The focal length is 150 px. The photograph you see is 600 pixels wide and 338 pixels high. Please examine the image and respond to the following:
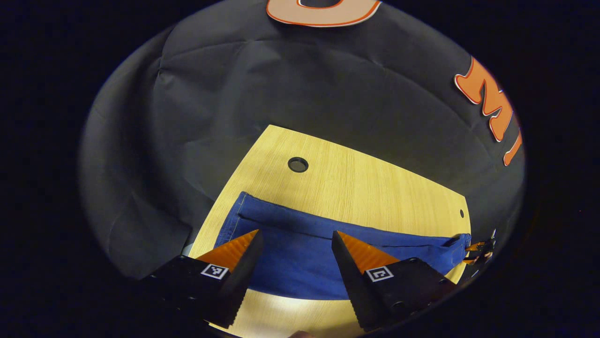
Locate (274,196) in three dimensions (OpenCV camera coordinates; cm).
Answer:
(-5.5, 5.8, 32.2)

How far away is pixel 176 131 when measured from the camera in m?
0.426

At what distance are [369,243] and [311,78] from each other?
0.460 metres

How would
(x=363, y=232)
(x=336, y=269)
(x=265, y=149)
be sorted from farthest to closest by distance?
(x=265, y=149)
(x=363, y=232)
(x=336, y=269)

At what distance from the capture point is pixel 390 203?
1.218ft

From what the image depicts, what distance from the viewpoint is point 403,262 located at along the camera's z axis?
2.51 inches

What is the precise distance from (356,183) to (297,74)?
0.360m

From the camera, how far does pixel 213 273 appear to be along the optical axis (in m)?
0.057

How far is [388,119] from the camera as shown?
1.087 ft

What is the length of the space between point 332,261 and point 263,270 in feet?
0.435

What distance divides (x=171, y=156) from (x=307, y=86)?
24.48 inches

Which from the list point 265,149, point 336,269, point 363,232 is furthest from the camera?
point 265,149

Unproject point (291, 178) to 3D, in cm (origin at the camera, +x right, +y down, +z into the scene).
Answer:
(-2.0, 1.5, 36.3)

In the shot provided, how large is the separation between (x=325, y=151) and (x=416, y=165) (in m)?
0.368

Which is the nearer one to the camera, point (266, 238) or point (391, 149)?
point (266, 238)

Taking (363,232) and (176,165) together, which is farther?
(176,165)

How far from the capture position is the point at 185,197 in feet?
2.089

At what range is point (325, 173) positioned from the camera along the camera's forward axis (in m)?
0.395

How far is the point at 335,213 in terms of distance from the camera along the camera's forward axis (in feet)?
1.057

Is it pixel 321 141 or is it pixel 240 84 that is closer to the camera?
pixel 240 84

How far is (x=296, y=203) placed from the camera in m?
0.322

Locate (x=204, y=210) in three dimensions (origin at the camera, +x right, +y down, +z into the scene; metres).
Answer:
(-0.586, 0.255, 0.756)

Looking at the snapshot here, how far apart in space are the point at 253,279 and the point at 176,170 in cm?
63.4
